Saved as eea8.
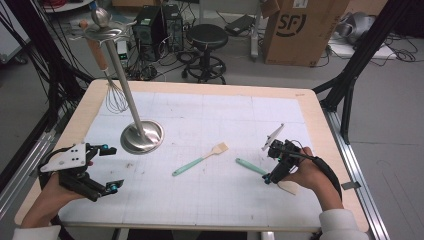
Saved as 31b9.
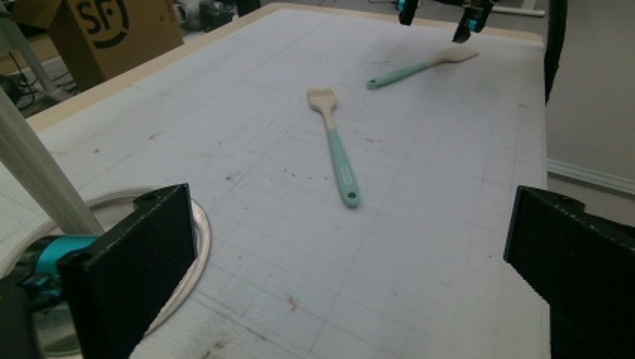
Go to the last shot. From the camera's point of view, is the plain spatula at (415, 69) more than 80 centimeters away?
nope
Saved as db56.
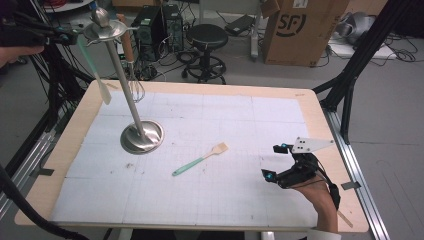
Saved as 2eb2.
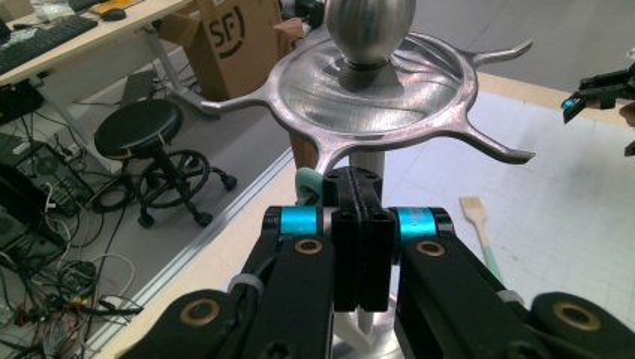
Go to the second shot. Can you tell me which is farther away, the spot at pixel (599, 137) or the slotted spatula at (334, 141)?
spot at pixel (599, 137)
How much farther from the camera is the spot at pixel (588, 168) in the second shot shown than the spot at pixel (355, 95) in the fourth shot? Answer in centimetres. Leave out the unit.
107
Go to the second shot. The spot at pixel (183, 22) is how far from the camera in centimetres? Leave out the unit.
225
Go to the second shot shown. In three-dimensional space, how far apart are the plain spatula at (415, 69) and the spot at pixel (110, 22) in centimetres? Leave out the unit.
154
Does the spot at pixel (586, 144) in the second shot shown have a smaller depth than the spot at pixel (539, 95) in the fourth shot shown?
nope
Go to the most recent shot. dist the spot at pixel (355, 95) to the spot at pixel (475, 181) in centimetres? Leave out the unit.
52
